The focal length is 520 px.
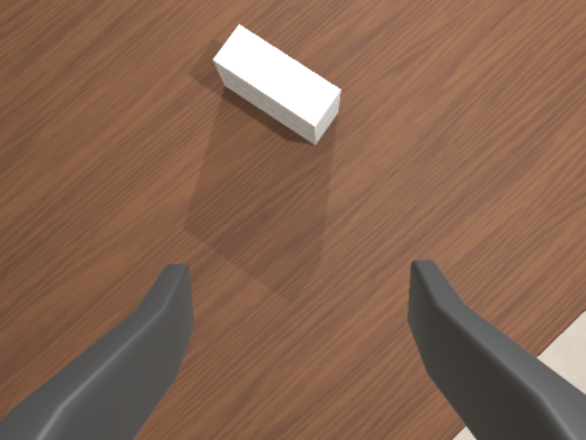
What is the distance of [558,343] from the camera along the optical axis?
3.905 ft

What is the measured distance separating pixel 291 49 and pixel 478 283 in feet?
0.894

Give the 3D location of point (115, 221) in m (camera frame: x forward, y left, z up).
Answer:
(0.478, 0.159, -0.001)

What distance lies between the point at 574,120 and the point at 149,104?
39.1 cm

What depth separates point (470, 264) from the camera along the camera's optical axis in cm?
45.8

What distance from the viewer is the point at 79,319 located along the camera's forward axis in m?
0.469

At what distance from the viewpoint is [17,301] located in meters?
0.473

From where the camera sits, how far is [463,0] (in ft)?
1.598

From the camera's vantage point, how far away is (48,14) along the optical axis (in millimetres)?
505

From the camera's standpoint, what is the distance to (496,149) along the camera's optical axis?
0.469 metres

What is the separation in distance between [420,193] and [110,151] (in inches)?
11.26

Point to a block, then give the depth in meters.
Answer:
(277, 85), 0.425 meters

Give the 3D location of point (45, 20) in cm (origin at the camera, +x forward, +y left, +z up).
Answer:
(50.4, 23.6, 19.1)

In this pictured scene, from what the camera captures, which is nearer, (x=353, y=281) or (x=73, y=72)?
(x=353, y=281)

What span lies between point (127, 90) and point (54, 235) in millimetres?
148

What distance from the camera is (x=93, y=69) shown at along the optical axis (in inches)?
19.53
